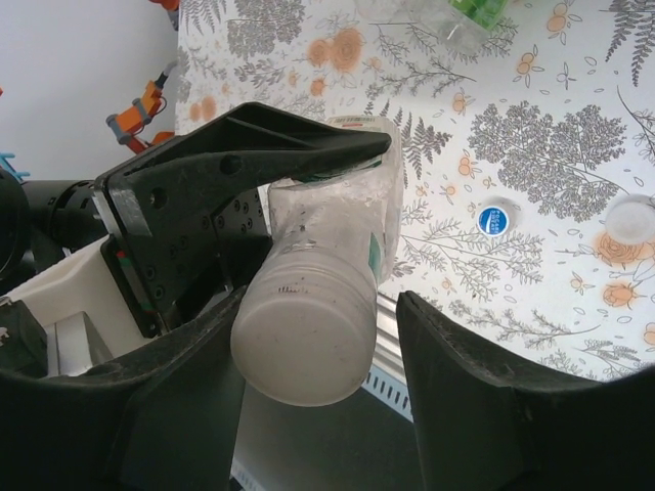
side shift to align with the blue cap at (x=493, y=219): 0.147 m right
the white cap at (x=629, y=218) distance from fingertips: 0.280 m
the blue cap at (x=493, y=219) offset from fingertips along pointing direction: 0.167 m
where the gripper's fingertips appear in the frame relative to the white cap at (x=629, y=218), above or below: below
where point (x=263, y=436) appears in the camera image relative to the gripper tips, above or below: below
